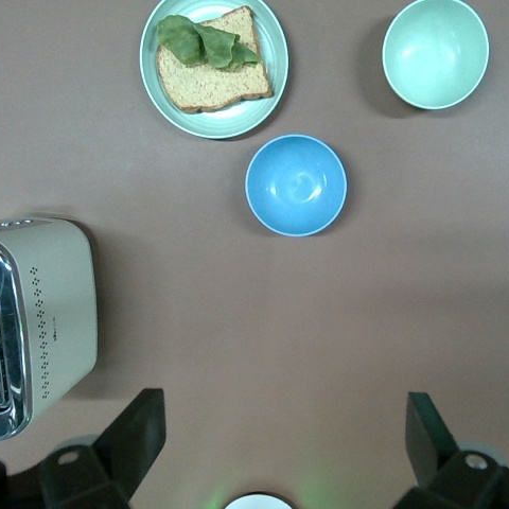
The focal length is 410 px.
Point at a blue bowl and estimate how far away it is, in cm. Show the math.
Pixel: (295, 180)
Opposite edges: (245, 185), (346, 185)
Size in the image = 346 − 245 = 101 px
Real size ≈ 13.6 cm
Depth = focal length × real size / size in the image = 410 × 13.6 / 101 = 55.2 cm
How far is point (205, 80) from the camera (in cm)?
55.0
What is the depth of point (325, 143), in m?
0.59
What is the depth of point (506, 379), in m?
0.66
